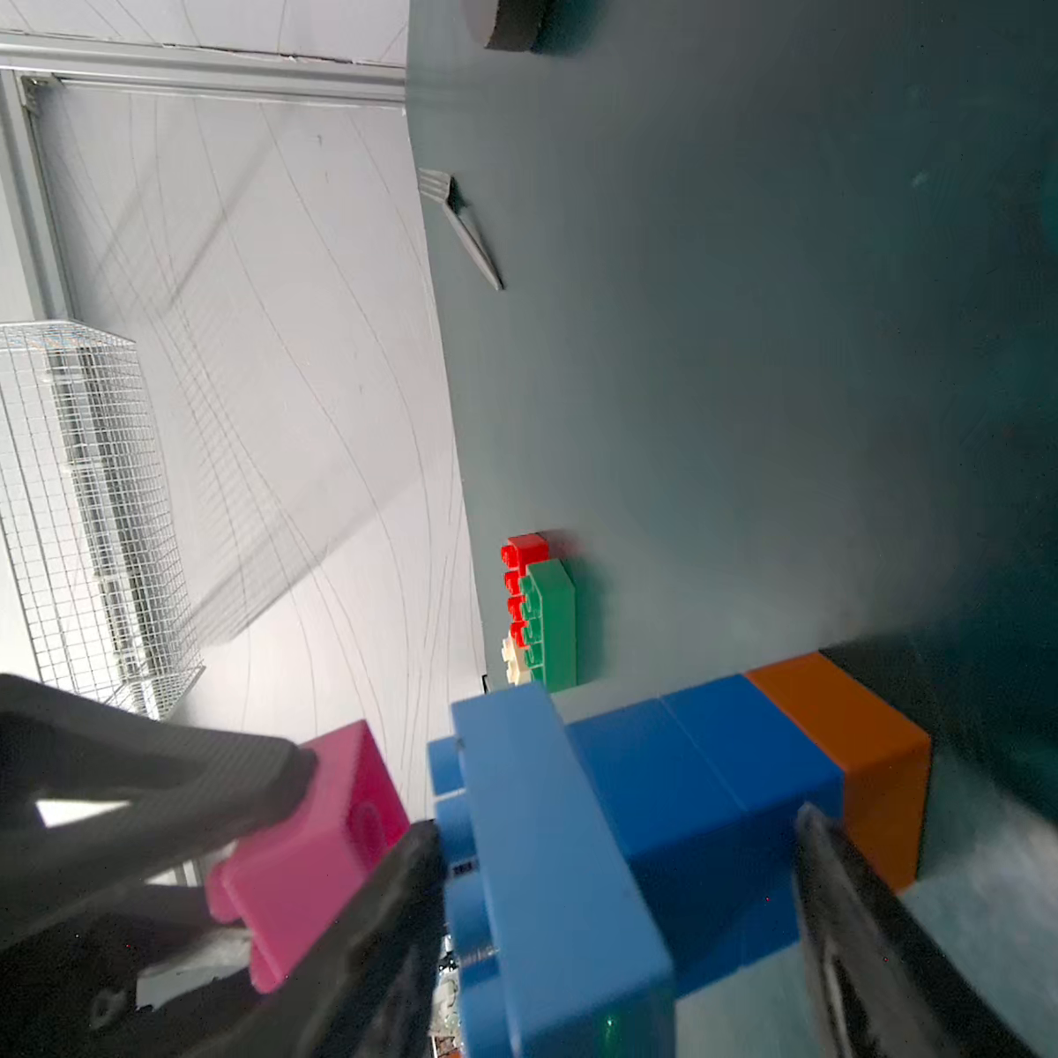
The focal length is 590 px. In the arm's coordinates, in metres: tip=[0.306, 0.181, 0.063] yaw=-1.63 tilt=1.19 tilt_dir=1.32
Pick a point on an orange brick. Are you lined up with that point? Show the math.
Orange brick: at (872, 759)
Where the gripper would land, going straight down: (875, 771)
Offset right in the picture ≈ 0.010 m
Offset up in the picture ≈ 0.013 m
Picture right, in the arm's axes = (cos(yaw), sin(yaw)) = (cos(-1.63), sin(-1.63)) = (-0.059, -0.998)
Picture up, in the arm's axes = (-sin(yaw), cos(yaw)) = (0.998, -0.059)
Move = offset right × picture right + offset up × picture up = 0.010 × (-0.059, -0.998) + 0.013 × (0.998, -0.059) = (0.012, -0.011) m
Goal = tip + move = (0.306, 0.181) + (0.012, -0.011) = (0.318, 0.170) m
Length of the move = √(0.012² + (-0.011)²) = 0.016 m
Lined up (within 0.02 m)? 0.016 < 0.02, so yes
